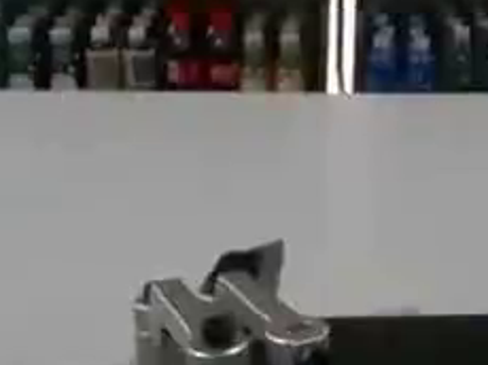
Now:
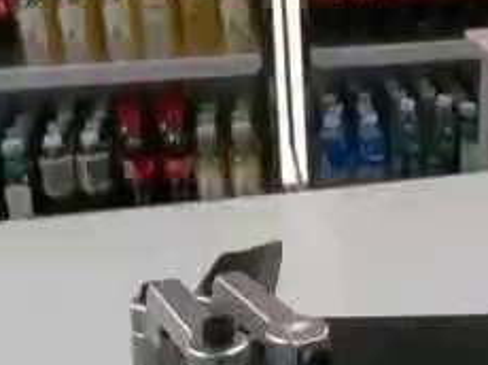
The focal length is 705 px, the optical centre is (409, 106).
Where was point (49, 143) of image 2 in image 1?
[97, 35]
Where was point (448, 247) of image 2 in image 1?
out of view
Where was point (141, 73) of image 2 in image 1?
out of view
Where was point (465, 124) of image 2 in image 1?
out of view
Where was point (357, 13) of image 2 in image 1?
out of view
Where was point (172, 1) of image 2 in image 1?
out of view
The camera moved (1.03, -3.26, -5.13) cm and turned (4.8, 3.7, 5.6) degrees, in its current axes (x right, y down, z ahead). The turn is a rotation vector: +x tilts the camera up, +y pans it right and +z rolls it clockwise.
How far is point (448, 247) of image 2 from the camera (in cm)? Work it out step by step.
Match in image 1: out of view, so can't triangulate
Depth ≈ 58.9 cm
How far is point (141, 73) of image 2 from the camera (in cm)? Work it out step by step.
Match in image 1: out of view, so can't triangulate
Depth ≈ 132.1 cm
